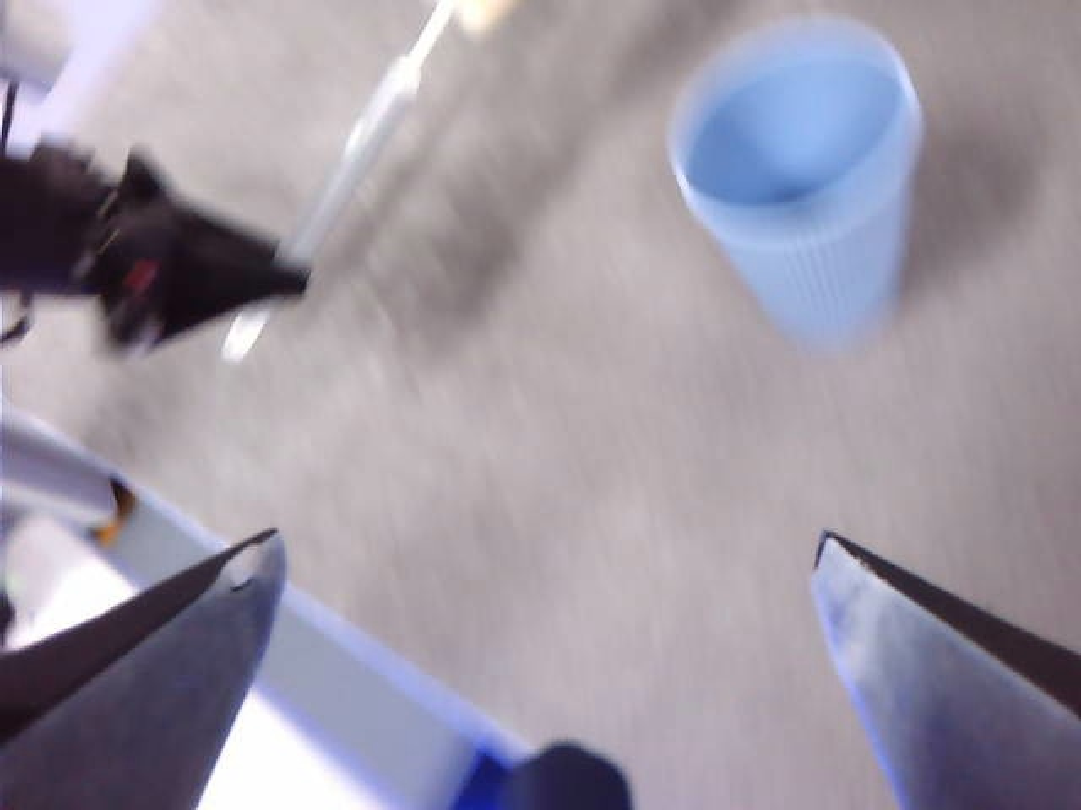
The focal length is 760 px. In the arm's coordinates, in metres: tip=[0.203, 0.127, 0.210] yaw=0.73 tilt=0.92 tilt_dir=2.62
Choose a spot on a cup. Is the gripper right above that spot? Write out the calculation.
Cup: at (804, 167)
Where the gripper would land: (747, 696)
Error right in the picture: about 0.056 m
Error up in the picture: about 0.196 m
Picture right, in the arm's axes = (cos(yaw), sin(yaw)) = (cos(0.73), sin(0.73)) = (0.745, 0.667)
Picture up, in the arm's axes = (-sin(yaw), cos(yaw)) = (-0.667, 0.745)
Move = error right * picture right + error up * picture up = 0.056 * (0.745, 0.667) + 0.196 * (-0.667, 0.745) = (-0.089, 0.183) m
Target = tip + move = (0.203, 0.127) + (-0.089, 0.183) = (0.114, 0.310) m
Distance to move = sqrt((-0.089)^2 + 0.183^2) = 0.203 m
Lined up (within 0.02 m)? 0.203 >= 0.02, so no
